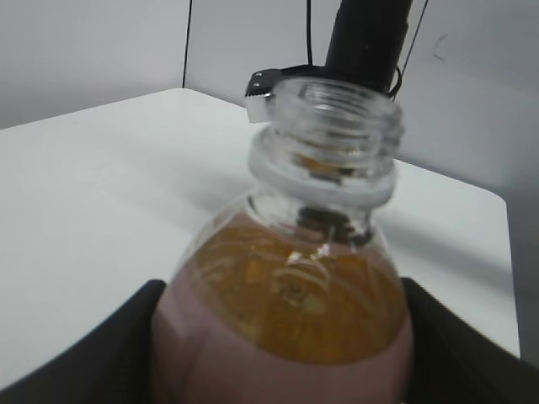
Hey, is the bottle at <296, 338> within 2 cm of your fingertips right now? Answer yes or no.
no

